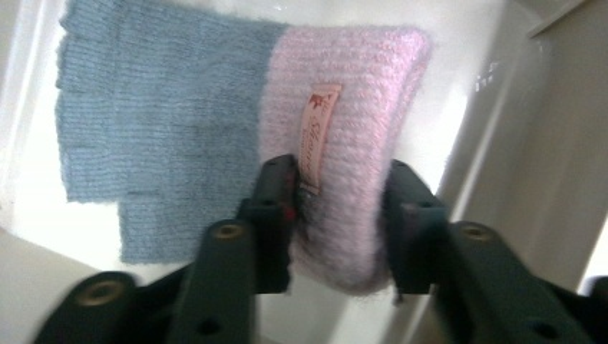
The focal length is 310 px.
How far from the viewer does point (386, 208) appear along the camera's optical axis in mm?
82

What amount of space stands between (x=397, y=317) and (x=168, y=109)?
0.420ft

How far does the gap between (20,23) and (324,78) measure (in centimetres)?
17.4

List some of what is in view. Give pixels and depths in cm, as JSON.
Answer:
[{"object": "knitted glove", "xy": [237, 129], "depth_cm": 11.4}]

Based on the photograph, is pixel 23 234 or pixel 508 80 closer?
pixel 508 80

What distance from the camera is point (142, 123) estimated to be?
0.116 metres

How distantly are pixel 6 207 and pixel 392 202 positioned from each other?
0.659 ft

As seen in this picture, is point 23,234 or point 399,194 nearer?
point 399,194

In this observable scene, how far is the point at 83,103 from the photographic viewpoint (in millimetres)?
118

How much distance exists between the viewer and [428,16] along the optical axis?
0.129 metres

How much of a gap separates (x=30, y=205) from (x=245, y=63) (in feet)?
0.475

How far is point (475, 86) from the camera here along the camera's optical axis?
0.418 feet

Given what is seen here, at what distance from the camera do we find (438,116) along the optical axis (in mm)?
130

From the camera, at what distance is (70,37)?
110mm

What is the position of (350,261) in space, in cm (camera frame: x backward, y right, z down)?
(-8.6, 1.3, 2.5)

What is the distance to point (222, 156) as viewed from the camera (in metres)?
0.114

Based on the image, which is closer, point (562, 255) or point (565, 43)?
point (562, 255)

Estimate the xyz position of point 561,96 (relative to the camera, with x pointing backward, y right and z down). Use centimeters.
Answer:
(-11.6, 9.7, -2.9)
